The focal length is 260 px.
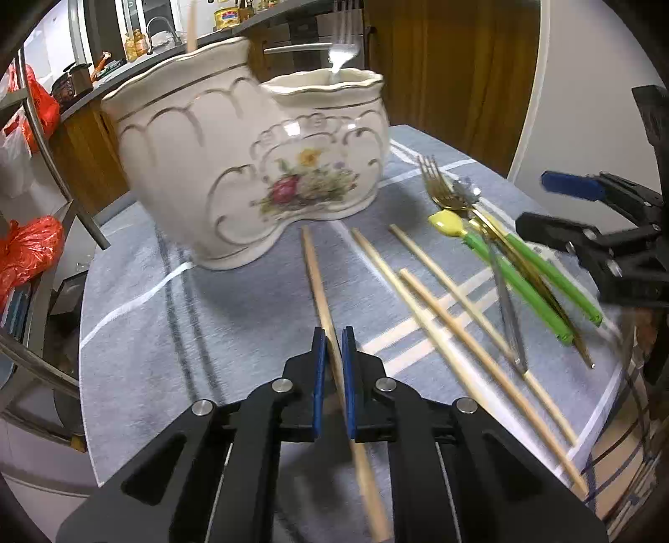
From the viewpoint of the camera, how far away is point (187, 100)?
78 mm

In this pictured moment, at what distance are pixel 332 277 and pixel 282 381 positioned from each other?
0.276ft

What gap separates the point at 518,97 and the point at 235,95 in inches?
16.17

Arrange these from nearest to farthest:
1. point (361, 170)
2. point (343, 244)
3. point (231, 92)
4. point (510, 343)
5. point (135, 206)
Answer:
1. point (231, 92)
2. point (510, 343)
3. point (361, 170)
4. point (343, 244)
5. point (135, 206)

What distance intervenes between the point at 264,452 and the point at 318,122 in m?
0.145

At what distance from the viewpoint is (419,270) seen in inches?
6.06

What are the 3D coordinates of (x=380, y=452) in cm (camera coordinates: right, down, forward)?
(2.2, 8.0, 9.4)

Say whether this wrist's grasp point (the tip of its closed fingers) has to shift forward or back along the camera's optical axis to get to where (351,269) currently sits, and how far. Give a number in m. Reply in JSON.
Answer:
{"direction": "forward", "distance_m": 0.027}

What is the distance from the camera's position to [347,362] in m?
0.096

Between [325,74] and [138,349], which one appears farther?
[325,74]

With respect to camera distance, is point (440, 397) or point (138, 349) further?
point (138, 349)

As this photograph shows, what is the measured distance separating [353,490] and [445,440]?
0.057m

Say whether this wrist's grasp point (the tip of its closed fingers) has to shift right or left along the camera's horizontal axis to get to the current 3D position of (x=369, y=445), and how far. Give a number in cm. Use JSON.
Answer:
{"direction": "right", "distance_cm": 1.8}

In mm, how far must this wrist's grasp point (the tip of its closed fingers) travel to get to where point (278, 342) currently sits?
28

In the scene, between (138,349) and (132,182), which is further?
(138,349)

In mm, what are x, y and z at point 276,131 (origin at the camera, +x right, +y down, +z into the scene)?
(-28, -74, 117)

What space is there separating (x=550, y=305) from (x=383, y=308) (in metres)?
0.117

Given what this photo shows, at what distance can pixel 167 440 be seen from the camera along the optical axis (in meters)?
0.049

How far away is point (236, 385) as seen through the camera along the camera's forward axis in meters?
0.117

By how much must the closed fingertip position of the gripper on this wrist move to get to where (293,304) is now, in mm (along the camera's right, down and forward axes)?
(-21, -17, 15)

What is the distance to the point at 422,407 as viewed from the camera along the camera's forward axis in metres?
0.066

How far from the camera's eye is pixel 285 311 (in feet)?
0.469

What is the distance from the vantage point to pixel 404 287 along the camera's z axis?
5.80 inches

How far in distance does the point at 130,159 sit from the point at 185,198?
38mm

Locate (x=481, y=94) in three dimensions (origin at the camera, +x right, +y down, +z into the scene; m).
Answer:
(0.252, -0.302, 0.297)

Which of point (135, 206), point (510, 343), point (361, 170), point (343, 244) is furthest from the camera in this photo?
point (135, 206)

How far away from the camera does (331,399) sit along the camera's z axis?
0.112 m
